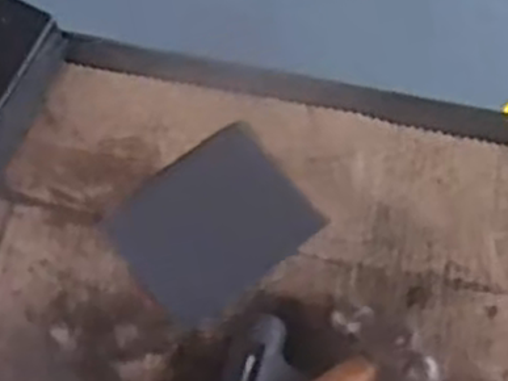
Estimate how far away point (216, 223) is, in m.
0.74
